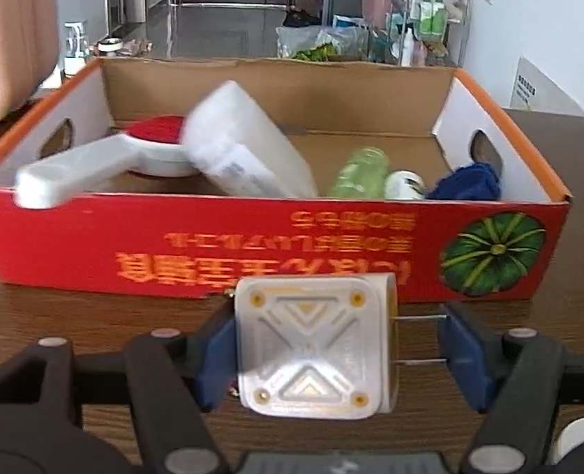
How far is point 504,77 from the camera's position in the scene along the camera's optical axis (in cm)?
146.1

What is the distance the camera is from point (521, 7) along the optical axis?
1.32m

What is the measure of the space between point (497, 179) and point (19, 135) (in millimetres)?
315

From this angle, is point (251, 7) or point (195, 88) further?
point (251, 7)

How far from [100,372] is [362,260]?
0.603 feet

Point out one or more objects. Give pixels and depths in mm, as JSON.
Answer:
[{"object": "white-handled red brush", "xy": [100, 164], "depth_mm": 251}, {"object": "blue cloth", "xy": [466, 182], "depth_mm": 329}, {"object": "green bottle", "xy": [361, 171], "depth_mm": 344}, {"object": "white square charger plug", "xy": [317, 349], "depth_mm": 130}, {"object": "red cardboard box", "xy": [225, 255], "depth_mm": 261}, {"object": "white packet", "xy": [246, 143], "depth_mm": 290}]

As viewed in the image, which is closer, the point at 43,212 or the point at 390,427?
the point at 390,427

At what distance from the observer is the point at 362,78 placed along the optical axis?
431 mm

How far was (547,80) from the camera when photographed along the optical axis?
1.16 m

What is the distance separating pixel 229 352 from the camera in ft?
0.41

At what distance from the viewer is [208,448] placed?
2.66 inches

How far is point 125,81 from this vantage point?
433 mm

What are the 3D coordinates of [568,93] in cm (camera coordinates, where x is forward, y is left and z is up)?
(107.6, -65.2, 33.2)

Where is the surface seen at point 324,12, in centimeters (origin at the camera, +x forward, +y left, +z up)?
(287.7, -17.7, 132.1)

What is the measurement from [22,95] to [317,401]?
0.46 metres

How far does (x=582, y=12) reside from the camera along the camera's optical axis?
983 millimetres

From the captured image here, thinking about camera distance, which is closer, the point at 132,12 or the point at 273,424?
the point at 273,424

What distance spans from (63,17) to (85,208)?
279.2cm
